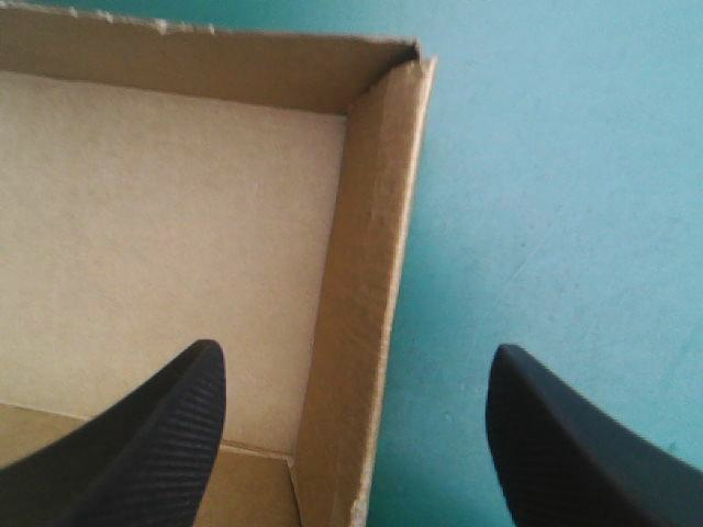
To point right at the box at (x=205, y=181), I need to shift 74 mm left and 3 mm up.
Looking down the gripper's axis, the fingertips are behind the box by 162 mm.
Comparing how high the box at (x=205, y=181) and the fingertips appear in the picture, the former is higher.
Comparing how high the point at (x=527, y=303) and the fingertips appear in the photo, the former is higher.
